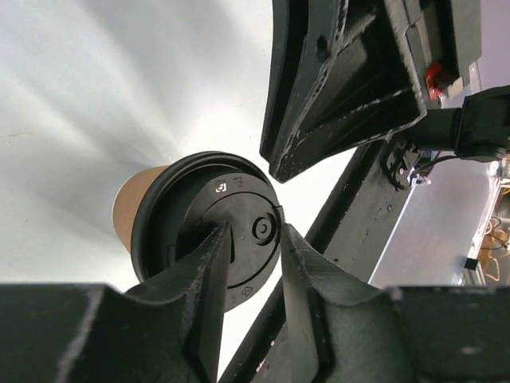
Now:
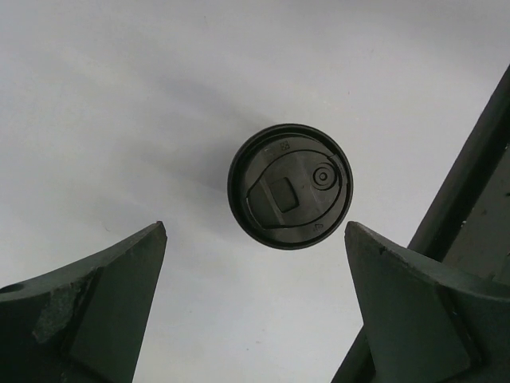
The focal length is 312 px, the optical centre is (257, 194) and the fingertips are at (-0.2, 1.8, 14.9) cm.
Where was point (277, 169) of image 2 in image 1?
[223, 210]
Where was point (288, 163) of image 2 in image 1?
[236, 205]
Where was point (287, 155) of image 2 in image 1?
[237, 194]
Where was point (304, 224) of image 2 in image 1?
[234, 286]
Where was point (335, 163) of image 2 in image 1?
[278, 216]
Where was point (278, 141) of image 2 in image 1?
[232, 175]
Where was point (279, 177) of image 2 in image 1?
[222, 220]
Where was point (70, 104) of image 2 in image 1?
out of view
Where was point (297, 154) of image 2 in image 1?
[247, 196]
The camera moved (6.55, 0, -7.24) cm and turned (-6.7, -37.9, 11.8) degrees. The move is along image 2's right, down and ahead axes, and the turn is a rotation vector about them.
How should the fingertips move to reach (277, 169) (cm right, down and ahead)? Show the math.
Match in image 1: (223, 210)
Lens distortion: small
With the camera's turn undone = (223, 210) rotated by (6.7, 37.9, -11.8) degrees = (449, 155)
Shift in x = 449 − 277 = 172 px
Pixels from centre = 449 − 257 = 192 px
Depth = (focal length × move right − pixels from centre × move ahead) / shift = (312 × 6.55 − 192 × (-7.24)) / 172 = (2043.6 − (-1390.08)) / 172 = 3433.68 / 172 = 20.0 cm
Right of the camera = (x − centre x) × depth / focal length = (277 − 257) × 20.0 / 312 = 1.3 cm
Down from the camera = (y − centre y) × depth / focal length = (169 − 194) × 20.0 / 312 = -1.6 cm
Offset = (right, down, depth) − fingertips = (1.3, -1.6, 20.0) − (-0.2, 1.8, 14.9) = (1.5, -3.4, 5.1) cm
Between the fingers? no
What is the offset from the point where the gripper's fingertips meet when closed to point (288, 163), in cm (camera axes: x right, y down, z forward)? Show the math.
Match in image 1: (236, 205)
Lens distortion: small
With the camera's turn undone = (236, 205) rotated by (6.7, 37.9, -11.8) degrees = (466, 146)
Shift in x = 466 − 288 = 178 px
Pixels from centre = 466 − 257 = 209 px
Depth = (focal length × move right − pixels from centre × move ahead) / shift = (312 × 6.55 − 209 × (-7.24)) / 178 = (2043.6 − (-1513.16)) / 178 = 3556.76 / 178 = 20.0 cm
Right of the camera = (x − centre x) × depth / focal length = (288 − 257) × 20.0 / 312 = 2.0 cm
Down from the camera = (y − centre y) × depth / focal length = (163 − 194) × 20.0 / 312 = -2.0 cm
Offset = (right, down, depth) − fingertips = (2.0, -2.0, 20.0) − (-0.2, 1.8, 14.9) = (2.2, -3.8, 5.1) cm
Between the fingers? no
